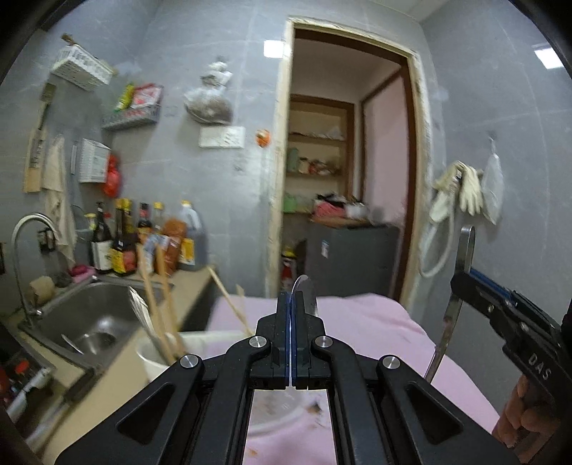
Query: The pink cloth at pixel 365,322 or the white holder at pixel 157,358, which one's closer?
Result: Of the white holder at pixel 157,358 and the pink cloth at pixel 365,322, nearest the camera position is the white holder.
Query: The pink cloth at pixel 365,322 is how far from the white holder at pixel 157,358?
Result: The straight-line distance between the white holder at pixel 157,358 and the pink cloth at pixel 365,322 is 438 millimeters.
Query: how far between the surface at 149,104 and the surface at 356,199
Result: Taking depth into account, the surface at 149,104 and the surface at 356,199 are 1881 millimeters apart.
